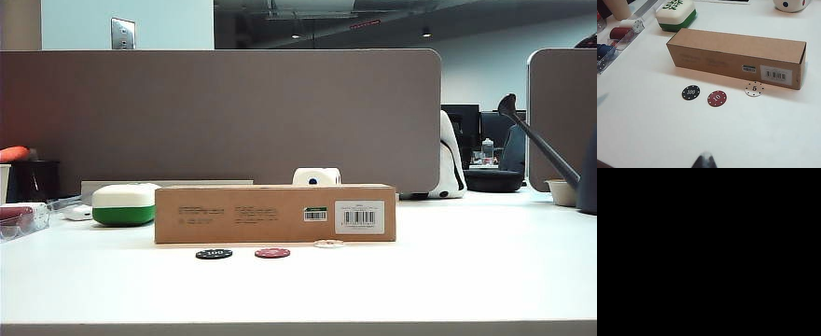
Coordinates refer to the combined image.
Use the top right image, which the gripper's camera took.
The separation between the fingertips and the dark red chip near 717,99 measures 36.1 cm.
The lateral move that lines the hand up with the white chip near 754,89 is 5.6 cm to the right.
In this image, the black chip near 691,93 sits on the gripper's left.
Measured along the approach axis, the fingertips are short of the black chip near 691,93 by 31.7 cm.
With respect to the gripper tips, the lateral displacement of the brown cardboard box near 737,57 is 2.1 cm to the right.
